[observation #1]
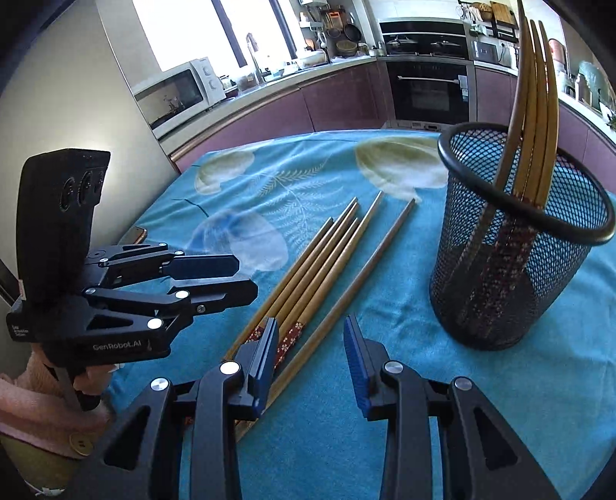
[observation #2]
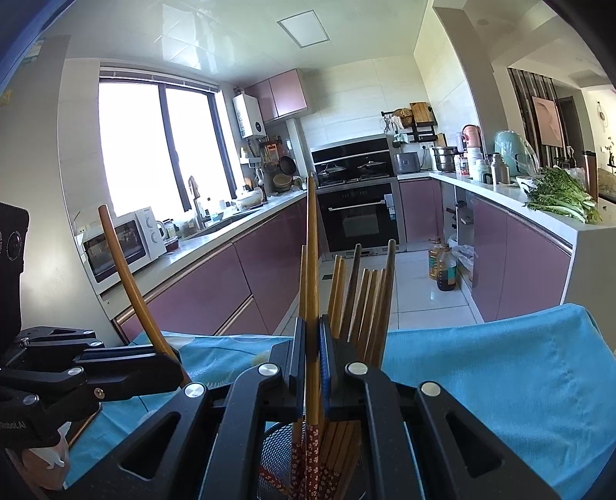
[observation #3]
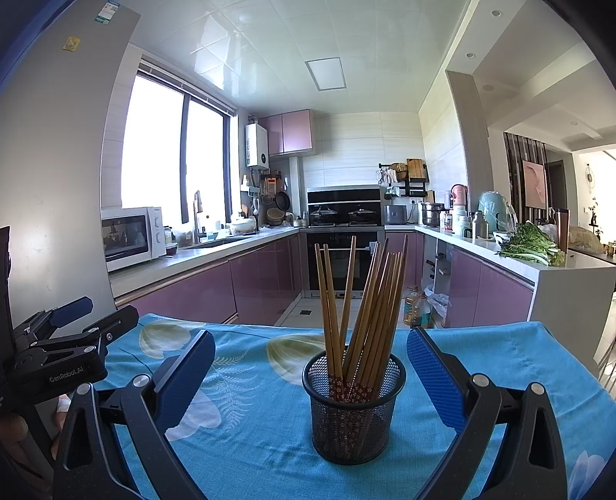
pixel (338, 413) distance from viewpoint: 15.4 cm
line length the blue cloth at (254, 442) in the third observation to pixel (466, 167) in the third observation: 201.2 cm
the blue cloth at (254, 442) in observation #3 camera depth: 19.8 cm
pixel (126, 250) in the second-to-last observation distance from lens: 75.3 cm
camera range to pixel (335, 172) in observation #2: 232.7 cm
